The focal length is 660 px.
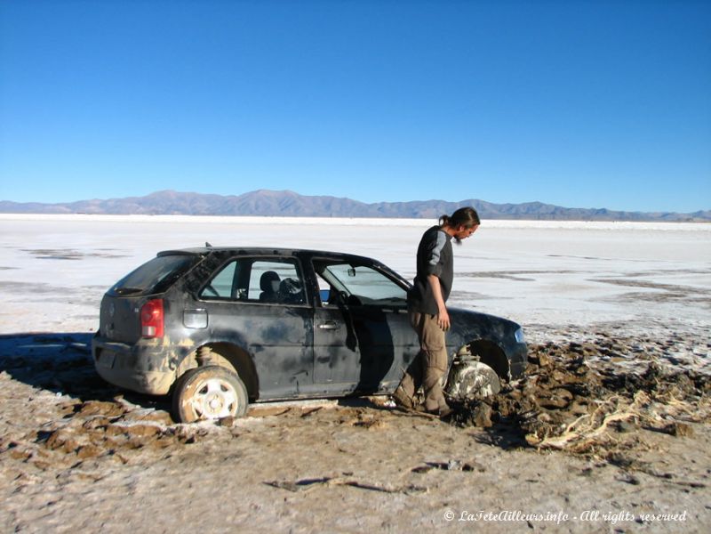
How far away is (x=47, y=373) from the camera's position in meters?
6.98

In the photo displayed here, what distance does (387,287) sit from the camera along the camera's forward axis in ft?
21.6

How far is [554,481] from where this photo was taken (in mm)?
4328

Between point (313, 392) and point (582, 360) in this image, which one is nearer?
point (313, 392)

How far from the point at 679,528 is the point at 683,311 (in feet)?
33.3

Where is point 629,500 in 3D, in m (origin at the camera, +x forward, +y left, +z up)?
(4.05, -1.67, -1.42)

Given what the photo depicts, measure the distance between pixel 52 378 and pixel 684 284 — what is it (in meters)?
16.9

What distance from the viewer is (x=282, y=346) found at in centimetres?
546

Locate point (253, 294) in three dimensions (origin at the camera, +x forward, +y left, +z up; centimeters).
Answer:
(605, 93, -25)

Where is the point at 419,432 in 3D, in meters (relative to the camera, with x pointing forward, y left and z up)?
(5.31, -0.51, -1.32)

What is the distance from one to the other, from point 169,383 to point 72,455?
842 millimetres

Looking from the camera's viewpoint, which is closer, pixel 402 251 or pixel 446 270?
pixel 446 270

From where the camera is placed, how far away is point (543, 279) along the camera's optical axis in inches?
760

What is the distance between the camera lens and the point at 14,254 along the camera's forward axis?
2609 centimetres

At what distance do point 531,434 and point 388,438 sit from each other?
43.2 inches

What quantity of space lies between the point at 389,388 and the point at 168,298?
2111 millimetres

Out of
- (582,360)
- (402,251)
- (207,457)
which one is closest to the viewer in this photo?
(207,457)

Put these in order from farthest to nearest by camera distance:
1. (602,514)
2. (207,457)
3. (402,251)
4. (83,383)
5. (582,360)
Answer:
(402,251)
(582,360)
(83,383)
(207,457)
(602,514)

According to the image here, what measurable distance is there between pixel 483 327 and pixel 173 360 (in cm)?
290

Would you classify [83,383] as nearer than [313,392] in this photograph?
No

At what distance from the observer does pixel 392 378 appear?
5.95 meters

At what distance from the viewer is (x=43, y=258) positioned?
78.0 ft

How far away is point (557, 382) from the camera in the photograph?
7.02 meters
